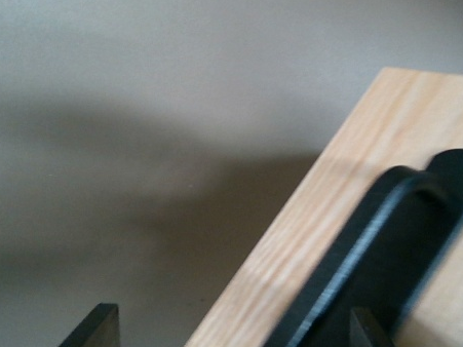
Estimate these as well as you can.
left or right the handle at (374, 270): right
